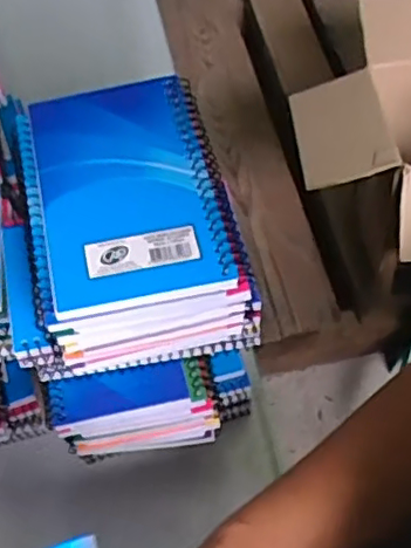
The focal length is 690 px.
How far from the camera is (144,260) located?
309 millimetres

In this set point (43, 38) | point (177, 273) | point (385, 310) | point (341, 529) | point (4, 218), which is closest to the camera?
point (177, 273)

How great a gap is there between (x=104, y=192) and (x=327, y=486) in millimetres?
186

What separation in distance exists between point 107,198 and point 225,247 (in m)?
0.062

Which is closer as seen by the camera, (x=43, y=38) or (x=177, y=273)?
(x=177, y=273)

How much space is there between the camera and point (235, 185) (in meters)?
1.408

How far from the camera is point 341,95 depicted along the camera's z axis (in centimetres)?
122.8

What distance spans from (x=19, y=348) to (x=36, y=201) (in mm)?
78

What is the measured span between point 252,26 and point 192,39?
0.204 meters

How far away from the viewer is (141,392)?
39.8 centimetres

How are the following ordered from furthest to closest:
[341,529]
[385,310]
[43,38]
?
[385,310] > [43,38] > [341,529]

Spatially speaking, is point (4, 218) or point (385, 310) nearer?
point (4, 218)

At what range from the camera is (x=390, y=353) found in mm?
1372

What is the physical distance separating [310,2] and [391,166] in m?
0.924

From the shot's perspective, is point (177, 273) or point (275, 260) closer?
point (177, 273)

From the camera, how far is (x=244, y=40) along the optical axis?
1.724 metres

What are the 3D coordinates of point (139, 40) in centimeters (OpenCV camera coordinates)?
(-9.0, -31.3, 96.6)

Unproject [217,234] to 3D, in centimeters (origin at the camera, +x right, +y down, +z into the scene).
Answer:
(0.5, -1.7, 31.7)

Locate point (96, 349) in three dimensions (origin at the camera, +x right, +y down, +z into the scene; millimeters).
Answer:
(-52, 36, 326)

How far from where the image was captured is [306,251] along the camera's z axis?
132.4 cm

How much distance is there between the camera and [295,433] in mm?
1381

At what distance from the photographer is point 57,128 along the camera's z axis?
1.158 feet

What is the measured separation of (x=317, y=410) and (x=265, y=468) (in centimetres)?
92.6
